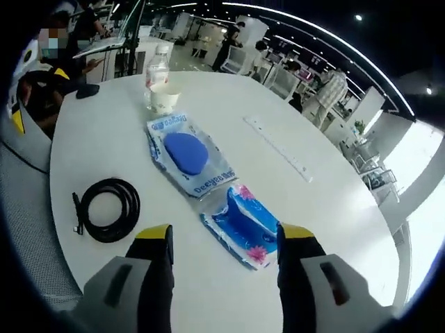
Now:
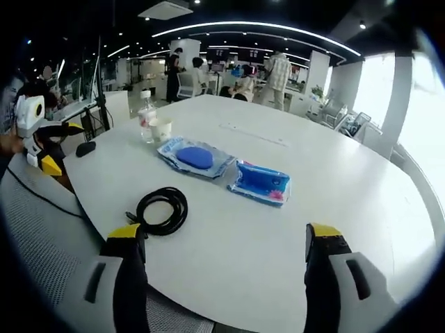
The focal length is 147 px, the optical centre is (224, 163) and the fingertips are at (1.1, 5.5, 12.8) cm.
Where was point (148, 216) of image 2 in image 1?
[92, 210]
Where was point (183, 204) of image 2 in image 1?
[132, 214]
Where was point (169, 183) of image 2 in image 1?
[135, 175]
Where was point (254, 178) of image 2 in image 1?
[241, 222]
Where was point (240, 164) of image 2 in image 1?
[232, 195]
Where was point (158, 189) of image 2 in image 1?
[113, 178]
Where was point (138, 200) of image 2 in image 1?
[91, 183]
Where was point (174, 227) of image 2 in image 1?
[110, 236]
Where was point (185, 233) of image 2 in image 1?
[119, 249]
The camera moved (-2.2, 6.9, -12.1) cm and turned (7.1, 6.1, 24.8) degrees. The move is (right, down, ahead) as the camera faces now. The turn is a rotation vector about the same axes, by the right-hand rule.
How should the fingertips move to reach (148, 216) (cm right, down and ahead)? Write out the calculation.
In image 1: (92, 210)
Lens distortion: too large to triangulate
Depth by eye ≈ 24.1 cm
Right of the camera ≈ -14.7 cm
Down from the camera ≈ 10.2 cm
From the fingertips = (right, down, depth) - fingertips = (-14.7, 10.2, 24.1) - (1.1, 5.5, 12.8) = (-15.8, 4.7, 11.3) cm
Would closing now pinch that exact spot? no
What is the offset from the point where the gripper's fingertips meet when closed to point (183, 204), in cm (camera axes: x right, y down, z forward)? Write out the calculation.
In image 1: (132, 214)
Lens distortion: too large to triangulate
Depth by eye ≈ 27.0 cm
Right of the camera ≈ -8.1 cm
Down from the camera ≈ 7.9 cm
From the fingertips = (right, down, depth) - fingertips = (-8.1, 7.9, 27.0) - (1.1, 5.5, 12.8) = (-9.2, 2.4, 14.2) cm
Would closing now pinch that exact spot? no
